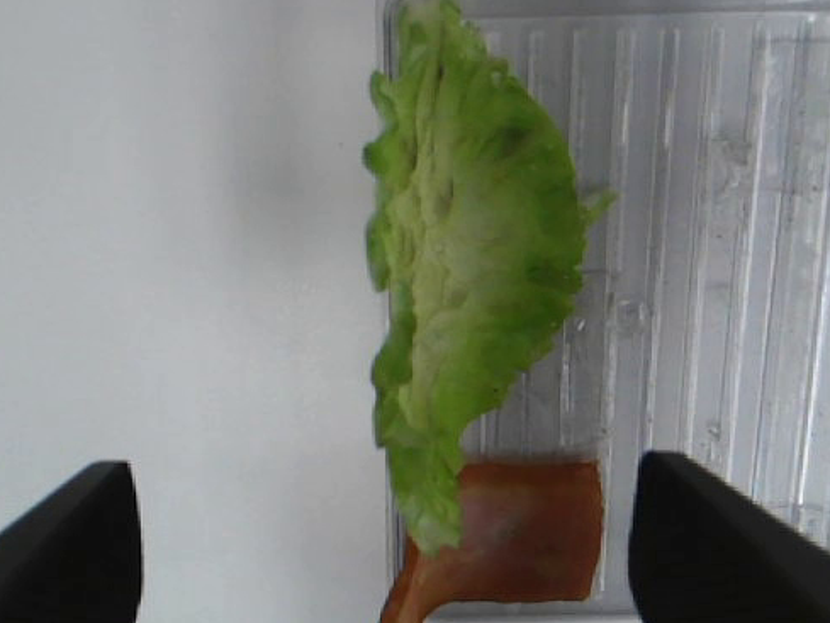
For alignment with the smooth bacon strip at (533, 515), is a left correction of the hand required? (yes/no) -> No
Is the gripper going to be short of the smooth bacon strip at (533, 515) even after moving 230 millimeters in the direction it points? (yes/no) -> No
